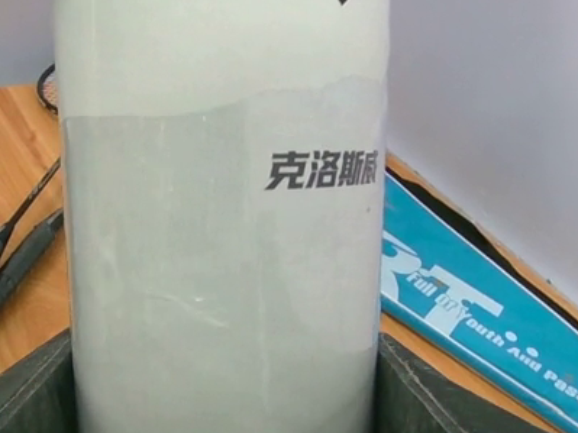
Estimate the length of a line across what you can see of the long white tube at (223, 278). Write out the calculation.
Actual size: about 5.4 cm
Endpoints: (71, 278), (378, 278)
Size in the image = 378 - 71 = 307 px
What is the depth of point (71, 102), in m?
0.103
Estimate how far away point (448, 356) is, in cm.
59.3
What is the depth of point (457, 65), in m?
0.774
